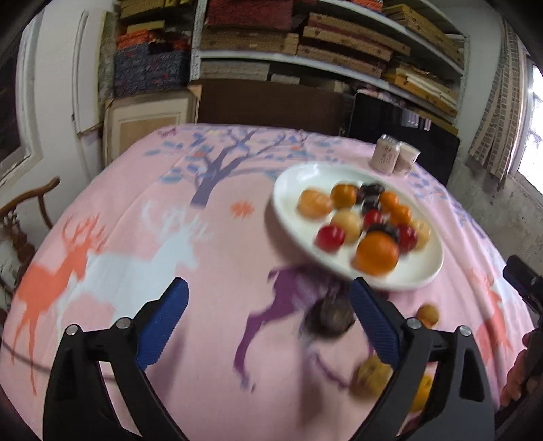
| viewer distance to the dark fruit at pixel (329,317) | 15.0 centimeters |
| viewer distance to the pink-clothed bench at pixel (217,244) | 22.3 centimeters |
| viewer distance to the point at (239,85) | 95.4 centimeters |
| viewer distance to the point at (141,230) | 21.3 centimeters |
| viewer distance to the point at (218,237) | 23.1 centimeters |
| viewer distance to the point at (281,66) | 98.0 centimeters |
